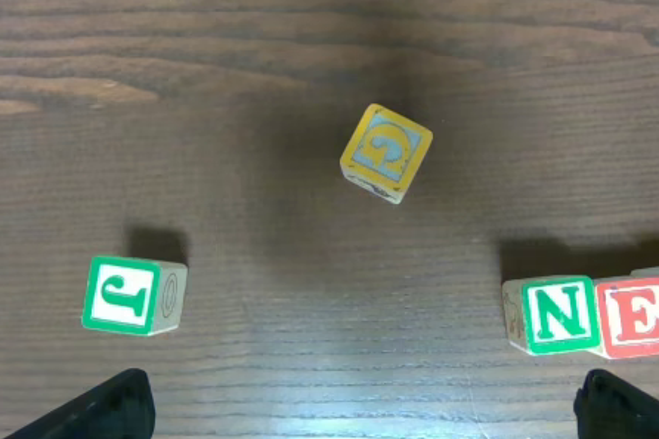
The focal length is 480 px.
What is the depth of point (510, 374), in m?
0.22
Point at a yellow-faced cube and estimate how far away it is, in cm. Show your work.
Position in the image: (389, 145)
Edges: (351, 136), (417, 169)
Apparent size = √((417 − 351)² + (169 − 136)²) = 74 px
True size ≈ 3.1 cm
Depth = focal length × true size / apparent size = 480 × 3.1 / 74 = 20.1 cm
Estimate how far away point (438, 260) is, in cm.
22.5
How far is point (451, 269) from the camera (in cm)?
22.5
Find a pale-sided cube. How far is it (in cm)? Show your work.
Position in the image: (136, 291)
Edges: (87, 291), (181, 301)
Apparent size = √((181 − 87)² + (301 − 291)²) = 95 px
True size ≈ 3.8 cm
Depth = focal length × true size / apparent size = 480 × 3.8 / 95 = 19.2 cm
